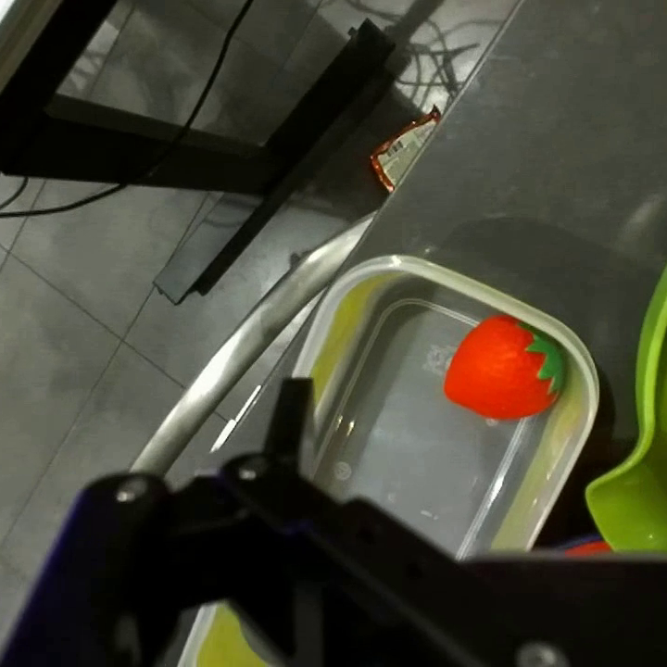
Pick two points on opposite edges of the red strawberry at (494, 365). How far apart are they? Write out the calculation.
Actual size ≈ 4.5 cm
Edge pixels: (458, 347), (556, 396)
Size in the image = √((556 - 458)² + (396 - 347)²) = 110 px
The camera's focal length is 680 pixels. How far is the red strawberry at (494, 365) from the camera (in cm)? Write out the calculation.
Distance from the camera = focal length · actual size / size in the image = 680 · 4.5 / 110 = 27.8 cm
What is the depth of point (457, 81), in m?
1.14
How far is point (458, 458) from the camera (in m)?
0.33
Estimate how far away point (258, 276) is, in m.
1.27
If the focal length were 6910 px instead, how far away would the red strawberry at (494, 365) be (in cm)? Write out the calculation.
Distance from the camera = focal length · actual size / size in the image = 6910 · 4.5 / 110 = 282.7 cm
